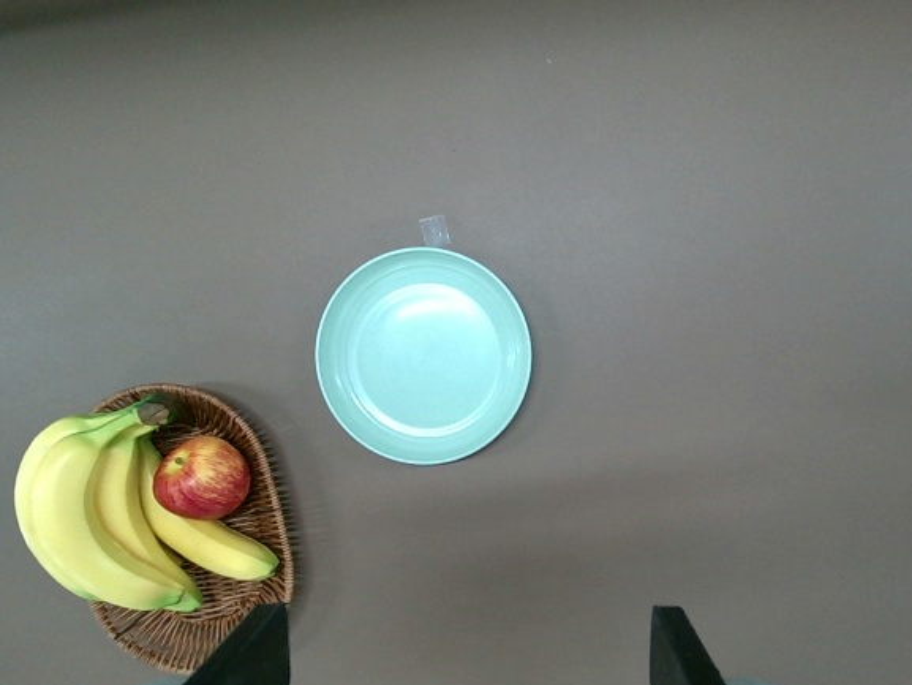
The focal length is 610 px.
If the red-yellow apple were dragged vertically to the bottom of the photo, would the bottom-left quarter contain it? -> yes
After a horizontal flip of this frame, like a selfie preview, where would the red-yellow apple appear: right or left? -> right
